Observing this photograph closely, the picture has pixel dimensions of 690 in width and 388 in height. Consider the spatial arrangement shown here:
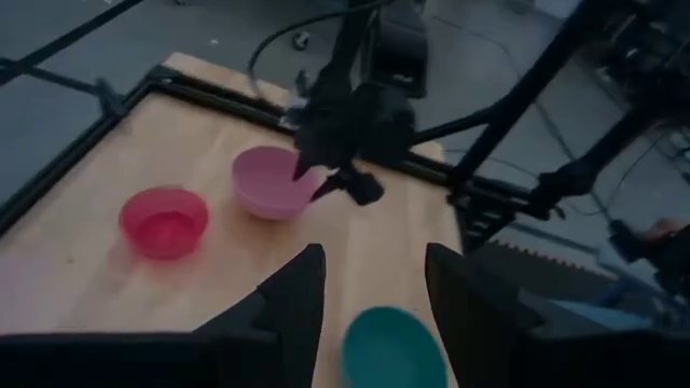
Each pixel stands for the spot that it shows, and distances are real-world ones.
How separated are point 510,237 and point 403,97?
74.82 inches

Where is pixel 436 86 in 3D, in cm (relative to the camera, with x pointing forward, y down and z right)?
(320.5, -101.7, 81.7)

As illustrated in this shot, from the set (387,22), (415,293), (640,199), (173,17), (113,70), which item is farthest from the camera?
(640,199)

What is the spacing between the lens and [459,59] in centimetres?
391.6

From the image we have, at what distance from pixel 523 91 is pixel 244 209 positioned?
582 mm

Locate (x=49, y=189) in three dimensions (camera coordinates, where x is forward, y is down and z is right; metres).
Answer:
(0.526, -0.012, -0.454)

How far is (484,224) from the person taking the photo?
950mm

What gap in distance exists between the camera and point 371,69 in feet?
1.360

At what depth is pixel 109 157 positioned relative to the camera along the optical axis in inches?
23.72

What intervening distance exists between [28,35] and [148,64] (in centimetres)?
57.9

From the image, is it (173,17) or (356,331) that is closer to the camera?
(356,331)

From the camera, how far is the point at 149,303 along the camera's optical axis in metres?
0.468

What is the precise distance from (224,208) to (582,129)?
4392 millimetres

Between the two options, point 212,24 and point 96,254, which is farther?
point 212,24

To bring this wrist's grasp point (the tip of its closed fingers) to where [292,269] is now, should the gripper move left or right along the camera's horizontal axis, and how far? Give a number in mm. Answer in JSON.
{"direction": "left", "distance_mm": 23}

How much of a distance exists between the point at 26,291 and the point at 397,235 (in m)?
0.573

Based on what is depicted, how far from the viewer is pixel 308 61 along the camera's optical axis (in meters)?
2.742

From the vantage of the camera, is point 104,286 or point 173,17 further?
point 173,17

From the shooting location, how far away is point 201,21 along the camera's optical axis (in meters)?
2.599

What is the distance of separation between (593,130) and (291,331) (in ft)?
15.980

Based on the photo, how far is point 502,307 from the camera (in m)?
0.066

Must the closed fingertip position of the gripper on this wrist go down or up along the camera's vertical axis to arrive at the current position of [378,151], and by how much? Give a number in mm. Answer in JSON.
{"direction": "up", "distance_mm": 72}

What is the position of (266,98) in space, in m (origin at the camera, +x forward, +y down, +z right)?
(0.860, -0.243, -0.199)

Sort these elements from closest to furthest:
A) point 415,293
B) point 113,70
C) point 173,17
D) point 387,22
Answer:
point 387,22
point 415,293
point 113,70
point 173,17

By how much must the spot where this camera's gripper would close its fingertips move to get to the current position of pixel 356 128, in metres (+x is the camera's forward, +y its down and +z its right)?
(0.334, -0.106, 0.001)

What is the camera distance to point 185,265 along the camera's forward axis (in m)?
0.520

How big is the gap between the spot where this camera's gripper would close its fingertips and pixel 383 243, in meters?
0.578
